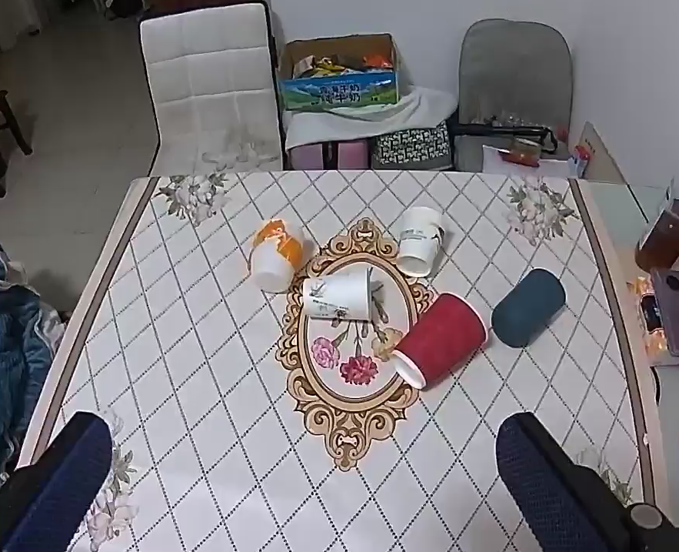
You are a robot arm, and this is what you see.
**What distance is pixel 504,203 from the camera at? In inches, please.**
31.1 inches.

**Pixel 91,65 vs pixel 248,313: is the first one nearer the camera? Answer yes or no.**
No.

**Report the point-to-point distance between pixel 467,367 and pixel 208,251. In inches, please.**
17.0 inches.

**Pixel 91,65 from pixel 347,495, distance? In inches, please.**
137.1 inches.

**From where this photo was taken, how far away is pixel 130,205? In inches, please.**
31.8 inches.

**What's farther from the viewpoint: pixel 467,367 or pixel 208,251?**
Pixel 208,251.

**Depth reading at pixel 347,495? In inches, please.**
19.6 inches.

